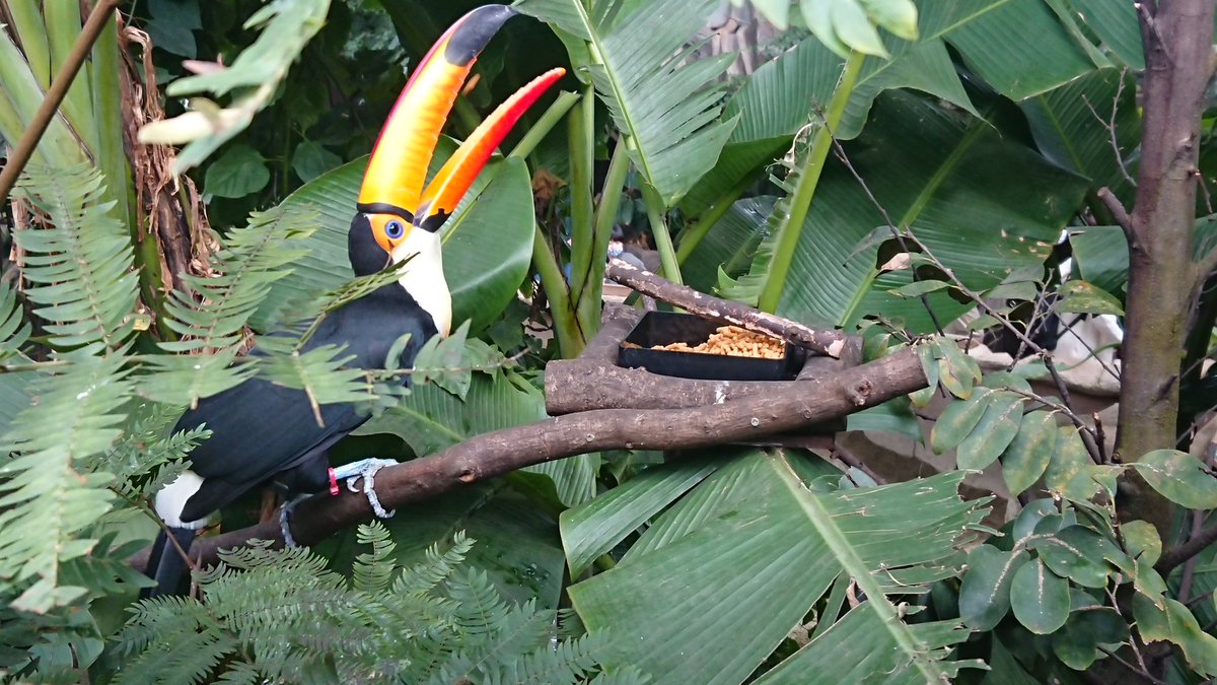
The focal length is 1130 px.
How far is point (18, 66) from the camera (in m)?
0.923
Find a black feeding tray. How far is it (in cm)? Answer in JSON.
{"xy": [698, 361], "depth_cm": 99.5}
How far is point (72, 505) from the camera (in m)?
0.459
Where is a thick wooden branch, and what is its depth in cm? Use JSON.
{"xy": [589, 440], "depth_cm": 89.4}
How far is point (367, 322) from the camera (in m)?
0.981
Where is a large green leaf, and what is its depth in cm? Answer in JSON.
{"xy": [931, 199], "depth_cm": 121.6}
